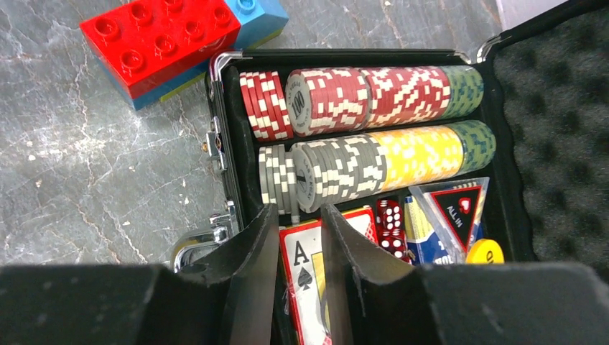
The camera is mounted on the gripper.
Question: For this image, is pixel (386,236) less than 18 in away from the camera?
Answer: yes

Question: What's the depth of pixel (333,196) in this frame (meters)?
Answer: 0.175 m, roughly.

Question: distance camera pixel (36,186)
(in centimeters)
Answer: 15.6 cm.

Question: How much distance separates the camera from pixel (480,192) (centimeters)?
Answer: Depth: 22.9 cm.

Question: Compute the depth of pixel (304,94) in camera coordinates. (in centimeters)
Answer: 17.5 cm from the camera.

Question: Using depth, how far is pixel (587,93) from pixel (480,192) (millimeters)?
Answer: Best guess: 90 mm.

